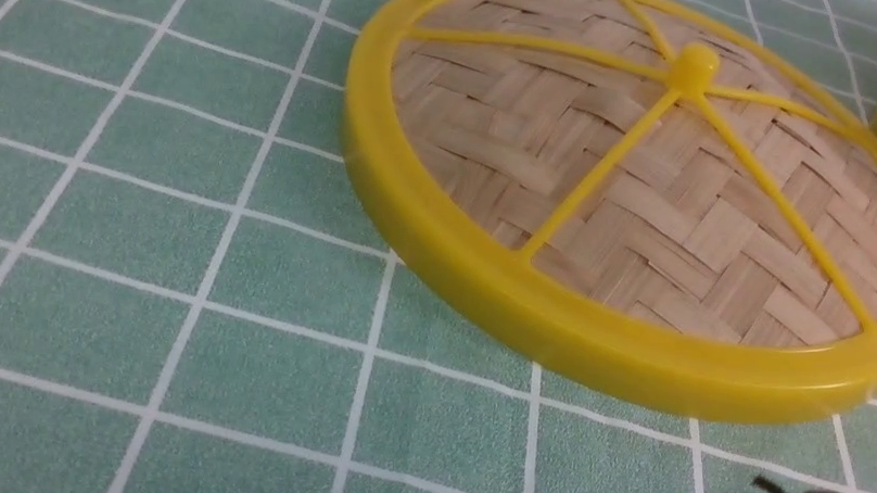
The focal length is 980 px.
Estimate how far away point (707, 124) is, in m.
0.323
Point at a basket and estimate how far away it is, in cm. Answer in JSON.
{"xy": [621, 185], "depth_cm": 29.9}
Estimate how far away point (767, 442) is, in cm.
28.4
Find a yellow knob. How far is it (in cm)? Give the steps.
Position in the image: (694, 67)
Edges: (680, 94), (705, 46)
Span in pixels = √((705 - 680)² + (94 - 46)²) = 54 px
Actual span ≈ 1.7 cm
Distance from the camera = focal length · actual span / span in pixels = 980 · 1.7 / 54 = 30.9 cm
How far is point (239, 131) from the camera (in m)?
0.311
